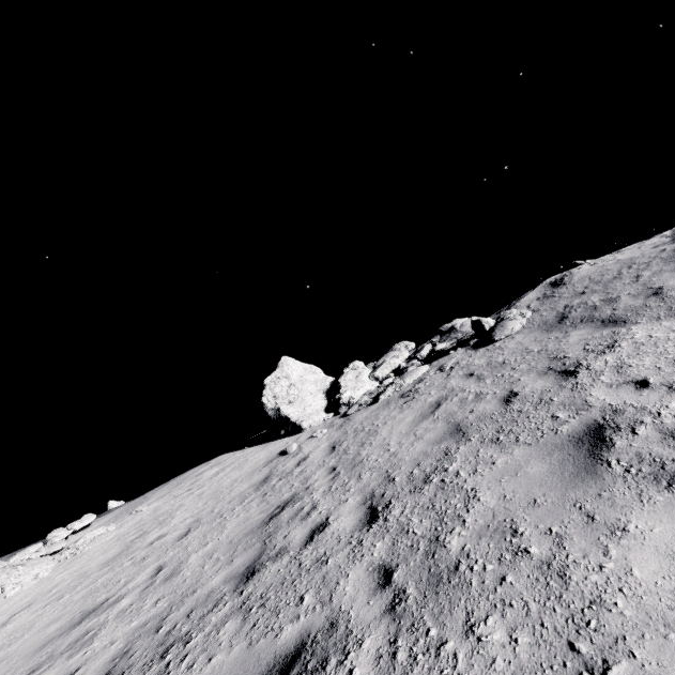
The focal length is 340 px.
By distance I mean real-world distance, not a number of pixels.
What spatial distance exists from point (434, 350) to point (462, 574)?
10.1 metres

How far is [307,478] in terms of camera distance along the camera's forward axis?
26.6 feet

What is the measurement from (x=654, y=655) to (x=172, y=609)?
6.19 meters

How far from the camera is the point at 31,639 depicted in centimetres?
654

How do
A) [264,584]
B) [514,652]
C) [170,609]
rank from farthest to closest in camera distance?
[170,609] → [264,584] → [514,652]

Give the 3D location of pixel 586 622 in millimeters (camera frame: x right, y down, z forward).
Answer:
(1689, 1936, 2293)

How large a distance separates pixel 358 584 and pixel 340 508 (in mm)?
2064

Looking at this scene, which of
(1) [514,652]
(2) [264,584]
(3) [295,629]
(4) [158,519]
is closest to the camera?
(1) [514,652]

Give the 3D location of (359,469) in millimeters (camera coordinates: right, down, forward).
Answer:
(472, 2771, 7111)

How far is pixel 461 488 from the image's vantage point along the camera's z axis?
452 centimetres

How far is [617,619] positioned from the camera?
2.21 m

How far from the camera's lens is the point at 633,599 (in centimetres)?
226

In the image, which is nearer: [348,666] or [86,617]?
[348,666]

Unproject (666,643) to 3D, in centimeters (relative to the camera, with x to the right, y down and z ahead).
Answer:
(192, 179, 197)

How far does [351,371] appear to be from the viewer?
14095 millimetres

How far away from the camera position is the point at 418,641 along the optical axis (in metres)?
2.81

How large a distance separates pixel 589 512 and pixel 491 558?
3.22 feet

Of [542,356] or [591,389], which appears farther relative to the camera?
[542,356]

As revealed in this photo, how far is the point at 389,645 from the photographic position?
291 centimetres

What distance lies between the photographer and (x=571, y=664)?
6.96ft

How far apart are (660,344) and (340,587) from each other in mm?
5866

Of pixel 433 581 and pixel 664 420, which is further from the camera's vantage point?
pixel 664 420

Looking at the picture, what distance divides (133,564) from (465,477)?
806 cm
